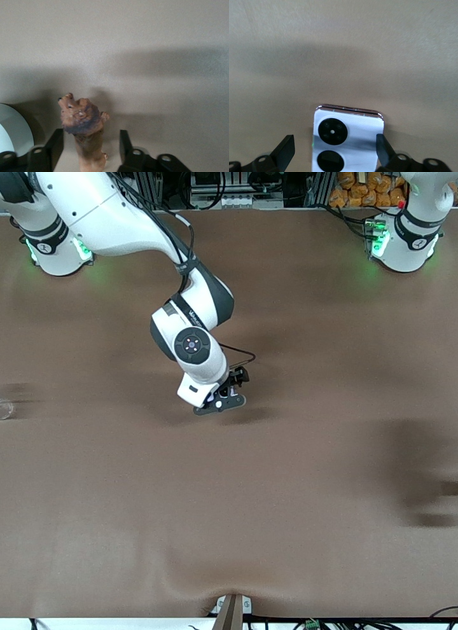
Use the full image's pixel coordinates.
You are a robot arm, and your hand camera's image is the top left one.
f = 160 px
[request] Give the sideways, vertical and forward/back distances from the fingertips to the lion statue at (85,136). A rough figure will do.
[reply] left by 0.00 m, then up by 0.02 m, then back by 0.02 m
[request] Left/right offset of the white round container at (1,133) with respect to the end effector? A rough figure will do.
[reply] left by 0.12 m
